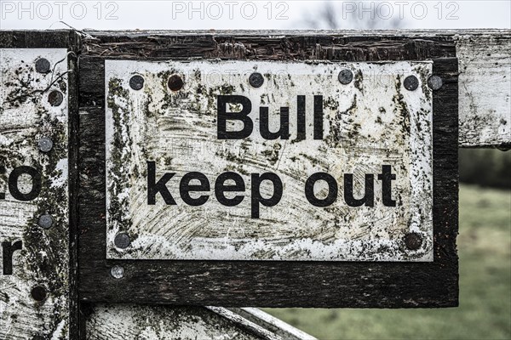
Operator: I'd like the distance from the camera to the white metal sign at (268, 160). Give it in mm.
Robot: It's 904 mm away.
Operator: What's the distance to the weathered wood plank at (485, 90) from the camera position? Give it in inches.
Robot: About 36.0 in from the camera.
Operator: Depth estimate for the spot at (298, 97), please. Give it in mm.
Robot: Approximately 907 mm.
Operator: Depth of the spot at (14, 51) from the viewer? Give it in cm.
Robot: Around 91.4 cm.
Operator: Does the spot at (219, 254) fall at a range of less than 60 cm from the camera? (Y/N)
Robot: N
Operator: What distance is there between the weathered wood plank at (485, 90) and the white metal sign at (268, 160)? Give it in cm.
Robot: ~21.3 cm
